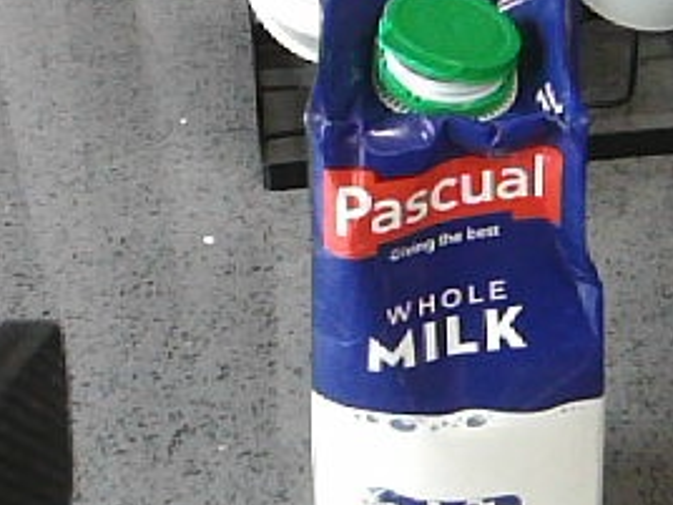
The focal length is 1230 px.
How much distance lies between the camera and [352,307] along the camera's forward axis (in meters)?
0.268

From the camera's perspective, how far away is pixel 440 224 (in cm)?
26.4

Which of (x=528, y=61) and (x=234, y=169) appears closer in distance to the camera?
(x=528, y=61)

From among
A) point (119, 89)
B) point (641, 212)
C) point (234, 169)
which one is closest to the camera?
point (641, 212)

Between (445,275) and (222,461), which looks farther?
(222,461)

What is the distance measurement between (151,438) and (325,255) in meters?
0.191

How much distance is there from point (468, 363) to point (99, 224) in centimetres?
27.8

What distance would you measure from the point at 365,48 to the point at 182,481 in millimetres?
204

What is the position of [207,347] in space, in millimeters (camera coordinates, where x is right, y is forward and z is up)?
(-47, 464, -34)

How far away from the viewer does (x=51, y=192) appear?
546 millimetres

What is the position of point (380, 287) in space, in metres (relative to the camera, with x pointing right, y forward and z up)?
(0.009, 0.265, -0.007)

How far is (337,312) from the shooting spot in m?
0.271

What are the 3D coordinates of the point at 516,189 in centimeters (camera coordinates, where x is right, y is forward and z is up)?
(3.8, 26.2, 1.3)

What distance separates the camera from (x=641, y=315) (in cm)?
46.2

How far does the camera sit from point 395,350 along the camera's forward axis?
274mm

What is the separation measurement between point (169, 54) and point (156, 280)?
6.91 inches

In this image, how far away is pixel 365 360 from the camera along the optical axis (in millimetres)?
276

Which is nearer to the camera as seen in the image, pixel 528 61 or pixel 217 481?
pixel 528 61

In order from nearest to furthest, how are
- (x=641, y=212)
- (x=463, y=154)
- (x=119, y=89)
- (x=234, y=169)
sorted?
1. (x=463, y=154)
2. (x=641, y=212)
3. (x=234, y=169)
4. (x=119, y=89)

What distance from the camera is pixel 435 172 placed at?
25.6cm

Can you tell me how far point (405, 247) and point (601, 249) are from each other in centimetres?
24.6

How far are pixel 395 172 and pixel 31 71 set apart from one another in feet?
1.360

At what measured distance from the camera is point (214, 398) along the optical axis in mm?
446
